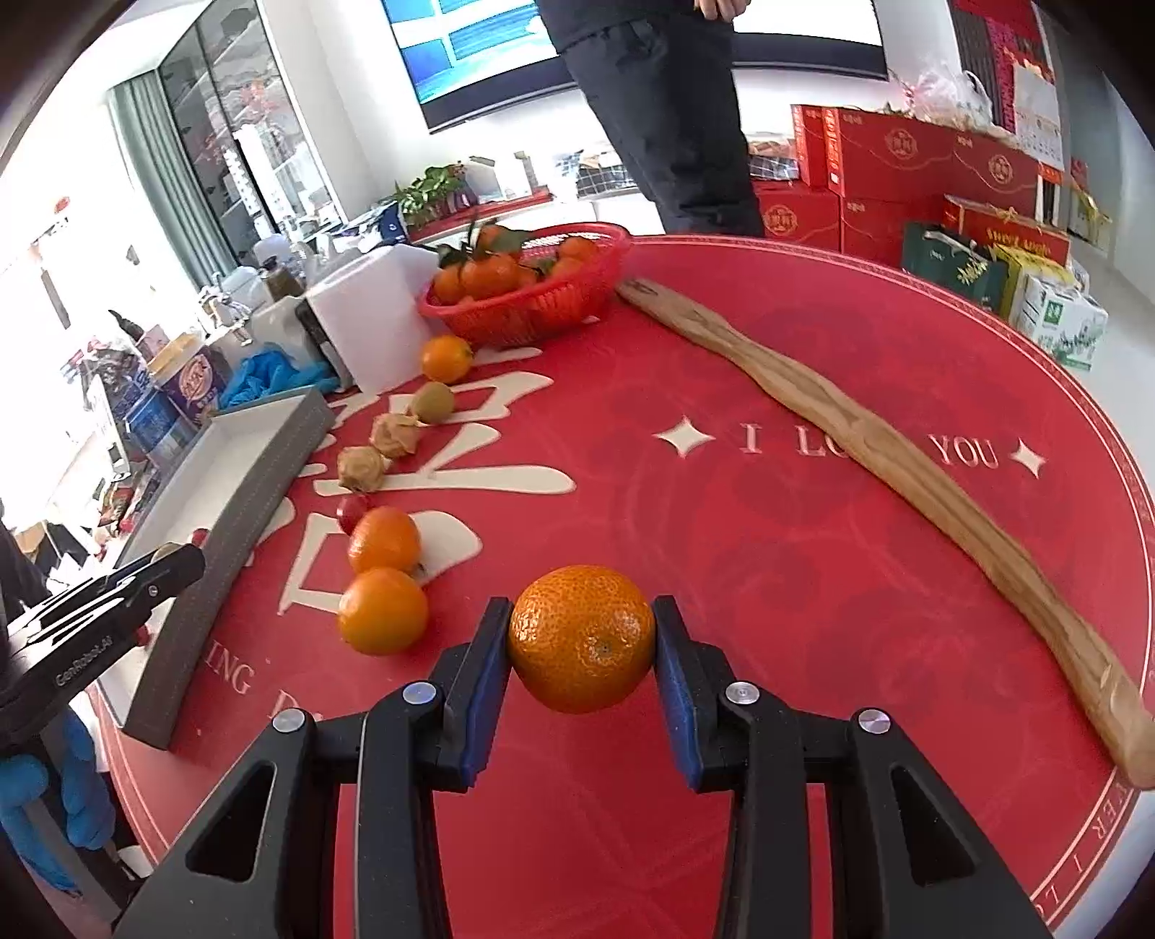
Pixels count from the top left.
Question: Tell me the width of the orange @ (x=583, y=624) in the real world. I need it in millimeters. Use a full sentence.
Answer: A gripper closing on the orange @ (x=583, y=624) needs an opening of about 35mm.

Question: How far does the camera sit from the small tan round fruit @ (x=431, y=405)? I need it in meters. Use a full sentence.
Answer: Relative to the camera, the small tan round fruit @ (x=431, y=405) sits at a depth of 0.254m.

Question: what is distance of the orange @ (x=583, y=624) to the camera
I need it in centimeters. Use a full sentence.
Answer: From the lens, the orange @ (x=583, y=624) is about 9.7cm away.

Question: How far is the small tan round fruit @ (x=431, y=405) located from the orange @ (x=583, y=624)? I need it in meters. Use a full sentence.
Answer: The 3D distance between the small tan round fruit @ (x=431, y=405) and the orange @ (x=583, y=624) comes to 0.200m.

